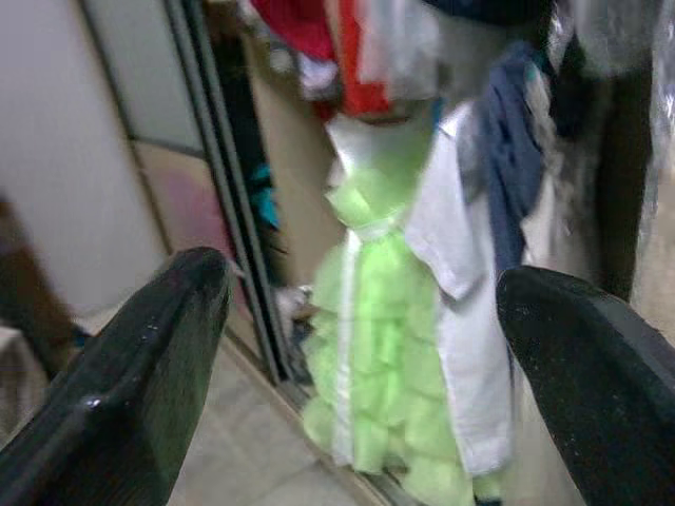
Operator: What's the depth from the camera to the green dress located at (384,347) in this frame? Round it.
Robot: Somewhere near 73 cm.
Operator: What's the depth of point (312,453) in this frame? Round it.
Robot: Somewhere near 103 cm.
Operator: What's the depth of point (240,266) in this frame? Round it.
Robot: Somewhere near 100 cm.
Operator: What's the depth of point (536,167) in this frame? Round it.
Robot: Somewhere near 48 cm.
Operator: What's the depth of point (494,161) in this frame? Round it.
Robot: Somewhere near 49 cm.
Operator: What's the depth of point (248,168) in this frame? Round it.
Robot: Somewhere near 99 cm.
